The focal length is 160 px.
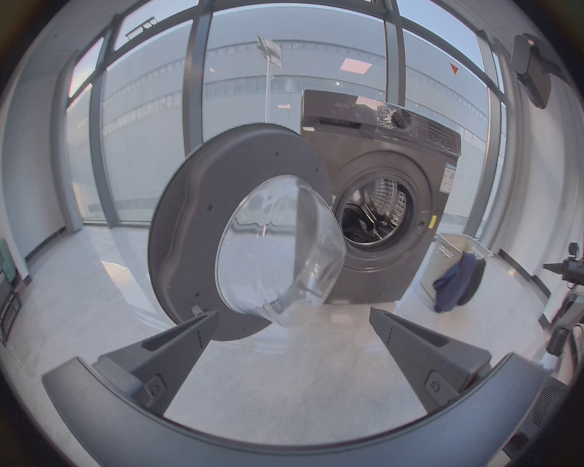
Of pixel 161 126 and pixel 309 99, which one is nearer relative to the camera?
pixel 309 99

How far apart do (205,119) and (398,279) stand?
1627 millimetres

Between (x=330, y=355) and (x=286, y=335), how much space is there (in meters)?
0.196

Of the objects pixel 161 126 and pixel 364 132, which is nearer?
pixel 364 132

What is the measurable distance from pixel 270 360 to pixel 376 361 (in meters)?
0.416

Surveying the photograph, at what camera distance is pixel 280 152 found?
22.8cm

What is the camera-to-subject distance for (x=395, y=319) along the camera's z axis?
72 mm

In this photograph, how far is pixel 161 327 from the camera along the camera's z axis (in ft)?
1.758

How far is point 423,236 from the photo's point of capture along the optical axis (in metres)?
0.522

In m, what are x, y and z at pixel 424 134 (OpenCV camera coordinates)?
(0.413, -0.307, 0.349)

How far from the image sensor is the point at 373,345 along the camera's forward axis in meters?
0.531

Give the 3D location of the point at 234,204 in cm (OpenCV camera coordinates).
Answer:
(-7.4, -3.7, 19.7)

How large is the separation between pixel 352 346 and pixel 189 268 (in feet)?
2.212

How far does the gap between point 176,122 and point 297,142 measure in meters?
1.195

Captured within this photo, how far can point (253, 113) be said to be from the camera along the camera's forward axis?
0.966 metres

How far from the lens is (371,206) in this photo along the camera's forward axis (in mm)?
785

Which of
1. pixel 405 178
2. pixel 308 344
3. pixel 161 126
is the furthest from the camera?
pixel 161 126

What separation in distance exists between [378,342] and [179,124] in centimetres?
173.8

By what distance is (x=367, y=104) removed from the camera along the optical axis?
1.108 feet

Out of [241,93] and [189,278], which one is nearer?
[189,278]

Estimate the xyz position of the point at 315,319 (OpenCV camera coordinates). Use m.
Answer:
(0.109, 0.395, 0.657)

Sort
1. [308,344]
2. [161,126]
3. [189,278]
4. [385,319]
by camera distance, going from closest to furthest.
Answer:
[385,319] < [189,278] < [308,344] < [161,126]

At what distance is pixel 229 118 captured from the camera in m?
0.977
